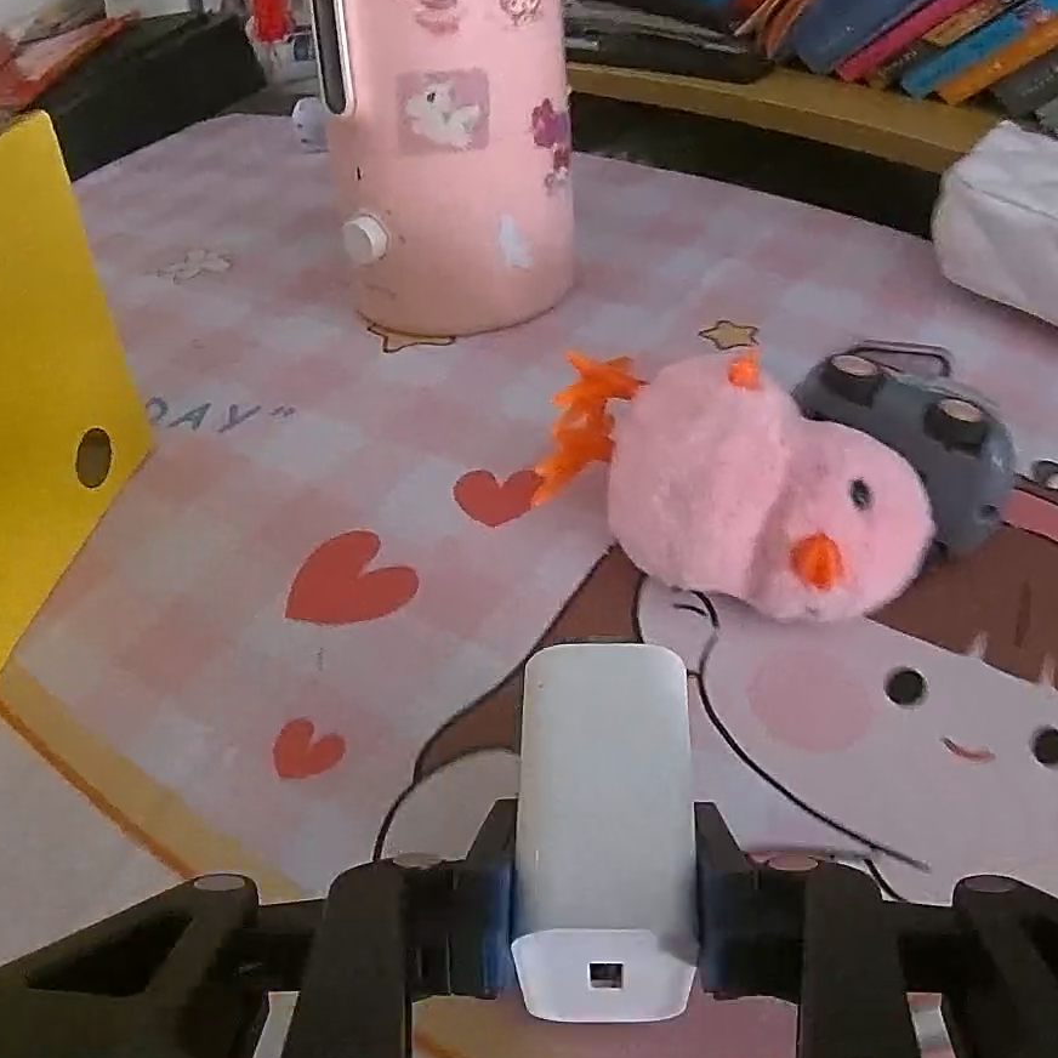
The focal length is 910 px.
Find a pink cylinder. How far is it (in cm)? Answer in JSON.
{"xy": [451, 128], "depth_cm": 24.8}
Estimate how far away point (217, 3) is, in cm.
64.7
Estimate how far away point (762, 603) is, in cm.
20.2
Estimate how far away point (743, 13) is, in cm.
40.9
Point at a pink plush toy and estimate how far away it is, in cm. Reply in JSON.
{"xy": [728, 495], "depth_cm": 18.8}
